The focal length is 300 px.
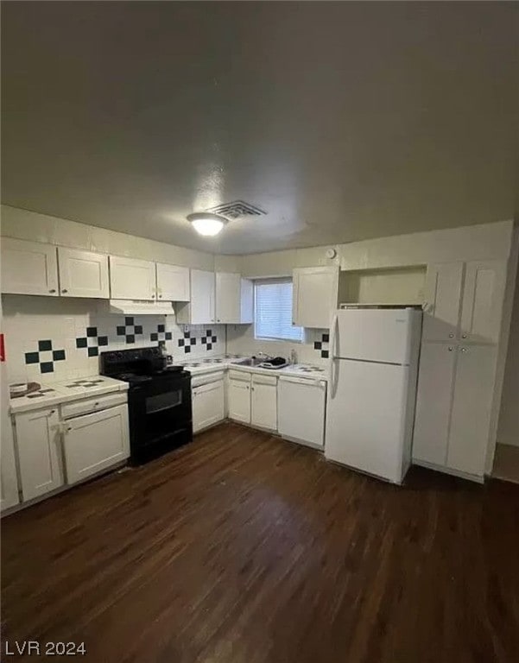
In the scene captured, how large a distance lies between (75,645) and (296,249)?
11.7ft

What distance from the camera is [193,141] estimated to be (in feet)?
4.40

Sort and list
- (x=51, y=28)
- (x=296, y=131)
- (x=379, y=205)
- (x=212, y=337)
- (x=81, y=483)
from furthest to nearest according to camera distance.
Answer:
(x=212, y=337) → (x=81, y=483) → (x=379, y=205) → (x=296, y=131) → (x=51, y=28)

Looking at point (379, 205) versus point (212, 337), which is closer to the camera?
point (379, 205)

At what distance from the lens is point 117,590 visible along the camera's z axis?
5.33 feet

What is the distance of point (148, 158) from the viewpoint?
58.9 inches

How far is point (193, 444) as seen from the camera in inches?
132

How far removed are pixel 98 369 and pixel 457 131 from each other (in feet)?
10.8

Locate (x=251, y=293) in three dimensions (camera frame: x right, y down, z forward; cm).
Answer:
(-11, -55, 428)

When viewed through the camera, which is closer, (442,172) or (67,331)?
(442,172)

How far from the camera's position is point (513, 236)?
2535mm

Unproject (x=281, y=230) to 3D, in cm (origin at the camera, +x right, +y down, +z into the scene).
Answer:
(20, -94, 279)

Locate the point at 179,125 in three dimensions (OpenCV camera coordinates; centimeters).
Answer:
(-33, -85, 123)

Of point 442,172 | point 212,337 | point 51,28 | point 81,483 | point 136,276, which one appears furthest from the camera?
point 212,337

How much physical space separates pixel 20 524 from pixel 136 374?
143 cm

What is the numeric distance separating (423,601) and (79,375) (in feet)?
10.1

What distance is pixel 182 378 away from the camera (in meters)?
3.22

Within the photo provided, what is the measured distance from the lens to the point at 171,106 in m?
1.12

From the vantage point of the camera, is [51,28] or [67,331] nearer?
[51,28]

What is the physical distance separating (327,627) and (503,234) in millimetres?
2968

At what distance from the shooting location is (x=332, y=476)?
9.14 feet

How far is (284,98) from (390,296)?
2.65 metres

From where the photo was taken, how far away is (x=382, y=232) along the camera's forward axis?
2.87 meters
